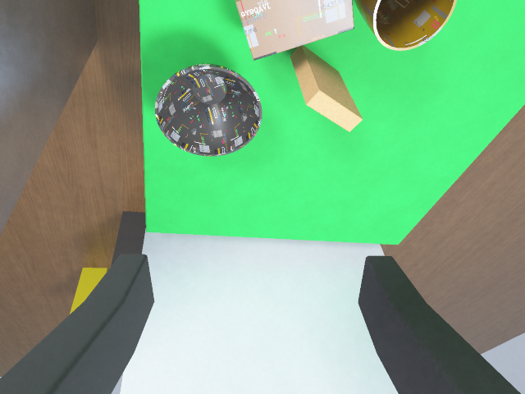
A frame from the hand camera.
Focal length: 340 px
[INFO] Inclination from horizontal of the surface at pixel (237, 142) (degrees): 71
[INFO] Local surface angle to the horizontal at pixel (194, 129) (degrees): 56
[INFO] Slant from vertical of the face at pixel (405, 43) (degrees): 1
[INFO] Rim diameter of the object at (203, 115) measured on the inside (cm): 13
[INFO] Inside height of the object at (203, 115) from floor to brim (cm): 7
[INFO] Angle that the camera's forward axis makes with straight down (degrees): 49
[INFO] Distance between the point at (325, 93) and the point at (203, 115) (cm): 20
